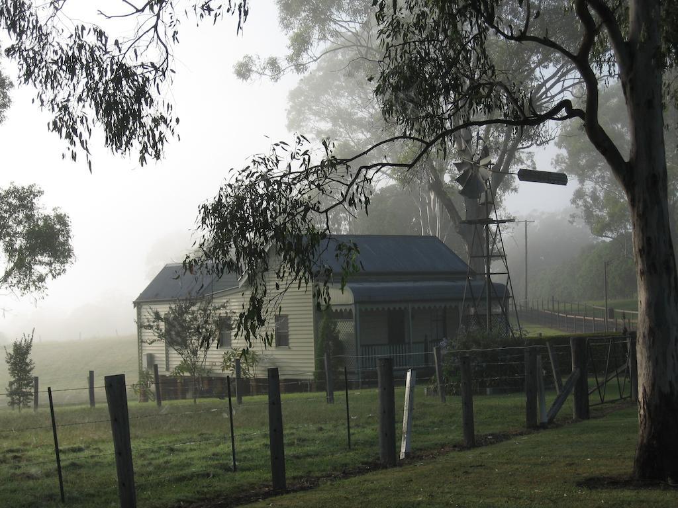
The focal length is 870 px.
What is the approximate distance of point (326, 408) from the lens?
68.7 feet

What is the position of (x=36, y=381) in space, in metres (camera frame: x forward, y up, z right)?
(29.31, -4.31, -10.18)

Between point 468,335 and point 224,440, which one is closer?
point 224,440

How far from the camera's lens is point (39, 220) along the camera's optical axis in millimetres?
33406

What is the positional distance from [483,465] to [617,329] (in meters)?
30.4

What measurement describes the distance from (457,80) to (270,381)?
5427 millimetres

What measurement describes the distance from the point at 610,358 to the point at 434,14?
18.5 m

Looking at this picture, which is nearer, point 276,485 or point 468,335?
point 276,485

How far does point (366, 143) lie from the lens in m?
71.1

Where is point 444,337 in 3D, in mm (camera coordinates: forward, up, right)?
(31578, -3032, 3823)

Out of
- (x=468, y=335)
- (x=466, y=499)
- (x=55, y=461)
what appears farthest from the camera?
(x=468, y=335)

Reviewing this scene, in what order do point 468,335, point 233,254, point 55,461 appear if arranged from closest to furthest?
point 55,461 < point 233,254 < point 468,335

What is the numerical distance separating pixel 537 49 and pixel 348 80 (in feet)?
114

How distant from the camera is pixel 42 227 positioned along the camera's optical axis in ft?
108

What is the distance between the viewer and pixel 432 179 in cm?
4412

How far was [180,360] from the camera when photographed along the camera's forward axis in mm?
36719

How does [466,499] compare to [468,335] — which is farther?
[468,335]

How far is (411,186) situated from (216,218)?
47.8 m

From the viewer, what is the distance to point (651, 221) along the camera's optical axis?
404 inches

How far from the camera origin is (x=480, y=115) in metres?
49.6

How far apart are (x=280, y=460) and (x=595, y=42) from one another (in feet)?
32.3

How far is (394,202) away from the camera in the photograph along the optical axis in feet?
230

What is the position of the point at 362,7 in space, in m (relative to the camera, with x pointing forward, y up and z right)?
(48.94, 13.84, 1.32)
